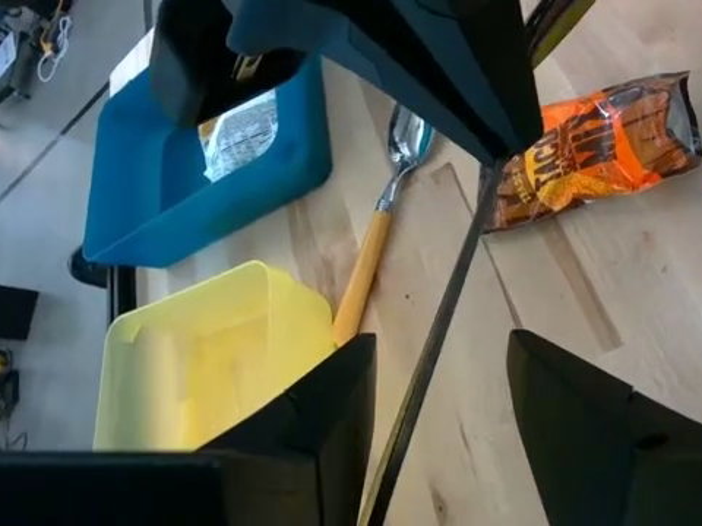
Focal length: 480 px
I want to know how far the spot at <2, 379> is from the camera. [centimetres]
276.7
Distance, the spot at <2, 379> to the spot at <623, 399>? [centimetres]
337.6
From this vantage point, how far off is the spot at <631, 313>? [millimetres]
225
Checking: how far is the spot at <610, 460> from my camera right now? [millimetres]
60
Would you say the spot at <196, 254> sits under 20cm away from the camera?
no
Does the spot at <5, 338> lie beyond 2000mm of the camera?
yes
